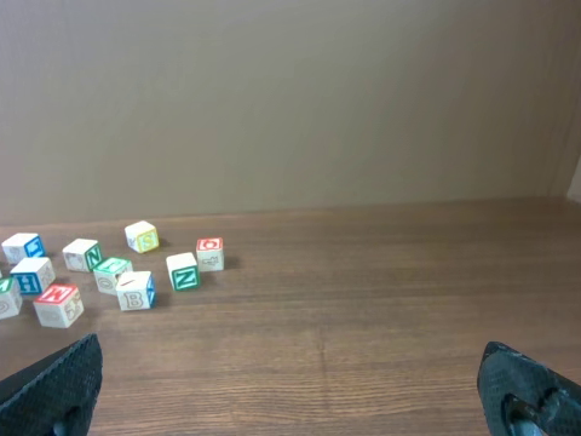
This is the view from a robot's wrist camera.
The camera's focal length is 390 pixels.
For alignment with the red-faced cube located at (58, 304), is a rightward move of the end effector required? Answer: no
Along the direction of approach, how far does the red-faced cube located at (58, 304) lie ahead of the tips in inches? Answer: approx. 9.3 in
